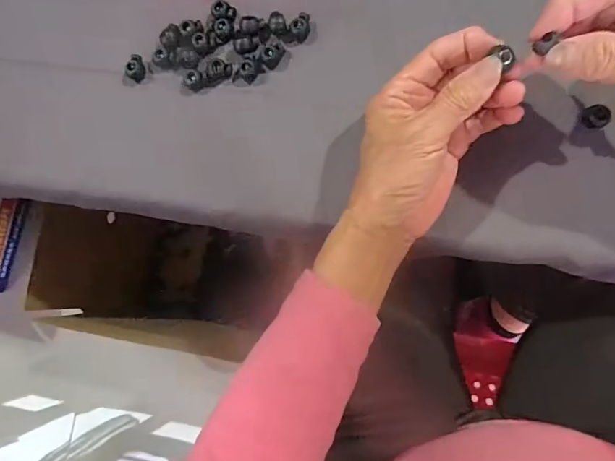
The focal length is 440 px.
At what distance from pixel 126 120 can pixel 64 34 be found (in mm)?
104

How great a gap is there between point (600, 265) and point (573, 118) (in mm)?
101

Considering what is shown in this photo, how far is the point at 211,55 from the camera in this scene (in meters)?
0.339

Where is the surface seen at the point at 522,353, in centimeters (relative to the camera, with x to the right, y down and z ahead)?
(22.3, 12.8, 45.4)

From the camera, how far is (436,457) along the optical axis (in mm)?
346

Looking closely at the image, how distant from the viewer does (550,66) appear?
231 millimetres

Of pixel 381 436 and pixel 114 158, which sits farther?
pixel 114 158

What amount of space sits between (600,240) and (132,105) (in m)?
0.479

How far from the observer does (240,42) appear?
0.330 m

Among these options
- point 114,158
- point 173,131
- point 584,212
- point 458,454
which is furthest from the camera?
point 173,131

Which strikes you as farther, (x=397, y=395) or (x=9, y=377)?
(x=9, y=377)

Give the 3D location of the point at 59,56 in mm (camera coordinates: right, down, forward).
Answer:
(-245, -172, 433)

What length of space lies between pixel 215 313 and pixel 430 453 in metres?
0.609

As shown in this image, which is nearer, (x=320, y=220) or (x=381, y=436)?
(x=320, y=220)

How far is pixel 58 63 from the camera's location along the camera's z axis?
1.424ft

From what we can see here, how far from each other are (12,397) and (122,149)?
7.207ft

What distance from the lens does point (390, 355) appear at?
1.379 ft

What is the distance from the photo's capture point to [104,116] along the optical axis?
48.1cm

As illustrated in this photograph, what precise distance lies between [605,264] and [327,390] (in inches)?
7.86

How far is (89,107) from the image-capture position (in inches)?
18.34

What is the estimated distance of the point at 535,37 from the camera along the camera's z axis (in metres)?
0.231

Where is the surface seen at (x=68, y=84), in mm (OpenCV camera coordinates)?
(-243, -149, 445)

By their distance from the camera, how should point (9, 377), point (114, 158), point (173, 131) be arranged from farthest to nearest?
point (9, 377) → point (173, 131) → point (114, 158)
